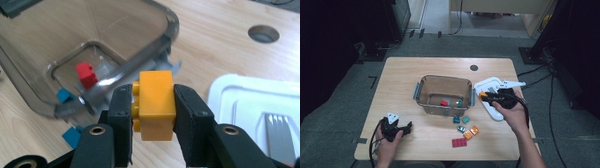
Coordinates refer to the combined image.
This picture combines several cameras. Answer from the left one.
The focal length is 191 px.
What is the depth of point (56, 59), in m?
0.366
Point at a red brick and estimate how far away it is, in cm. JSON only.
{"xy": [86, 74], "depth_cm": 28.9}
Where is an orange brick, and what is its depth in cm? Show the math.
Pixel: (154, 104)
Endpoints: (139, 105), (174, 105)
Size in the image = 174 - 139 = 35 px
True size ≈ 1.7 cm
Distance = focal length * true size / size in the image = 191 * 1.7 / 35 = 9.3 cm
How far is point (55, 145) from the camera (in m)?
0.268
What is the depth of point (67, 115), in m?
0.146
